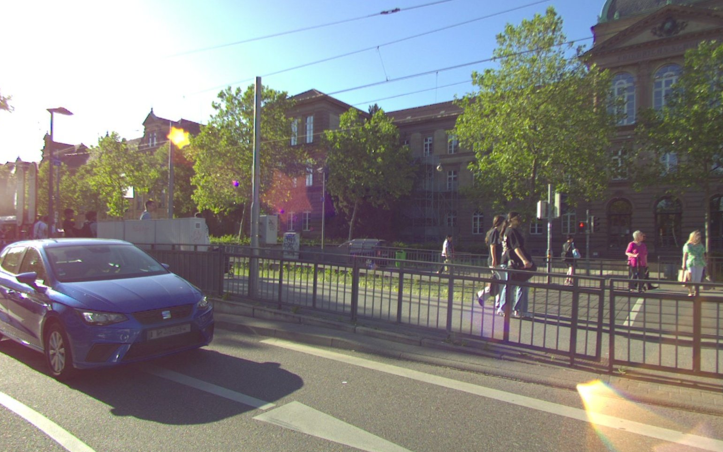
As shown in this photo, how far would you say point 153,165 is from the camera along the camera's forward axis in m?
55.6

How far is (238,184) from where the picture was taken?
3891 centimetres

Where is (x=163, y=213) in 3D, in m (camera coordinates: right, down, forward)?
(-27.90, -1.71, 64.08)

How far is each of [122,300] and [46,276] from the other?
1.07 m

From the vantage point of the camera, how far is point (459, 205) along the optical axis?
55.1 m

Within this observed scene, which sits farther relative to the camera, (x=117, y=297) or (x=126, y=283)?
(x=126, y=283)

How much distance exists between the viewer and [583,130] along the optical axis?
25.5 meters

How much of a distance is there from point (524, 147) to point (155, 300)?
22.4 meters

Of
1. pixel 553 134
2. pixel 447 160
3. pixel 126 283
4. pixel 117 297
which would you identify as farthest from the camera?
pixel 447 160

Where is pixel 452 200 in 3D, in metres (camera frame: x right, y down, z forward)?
(10.53, -2.83, 55.48)

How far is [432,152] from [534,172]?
30401mm

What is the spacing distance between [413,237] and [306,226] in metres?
12.5

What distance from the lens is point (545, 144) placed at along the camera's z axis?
24.2m

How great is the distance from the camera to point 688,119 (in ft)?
70.3

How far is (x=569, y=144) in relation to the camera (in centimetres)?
2299

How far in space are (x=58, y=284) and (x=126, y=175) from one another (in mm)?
28902

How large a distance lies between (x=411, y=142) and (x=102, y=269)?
178ft

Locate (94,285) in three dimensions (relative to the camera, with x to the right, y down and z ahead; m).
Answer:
(-3.09, 0.67, 5.18)

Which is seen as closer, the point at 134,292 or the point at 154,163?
the point at 134,292

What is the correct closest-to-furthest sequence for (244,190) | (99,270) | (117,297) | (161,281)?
(117,297) → (161,281) → (99,270) → (244,190)

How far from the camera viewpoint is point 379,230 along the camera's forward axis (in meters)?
45.2

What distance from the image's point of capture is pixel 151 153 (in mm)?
65637

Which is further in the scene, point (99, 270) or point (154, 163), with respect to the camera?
point (154, 163)
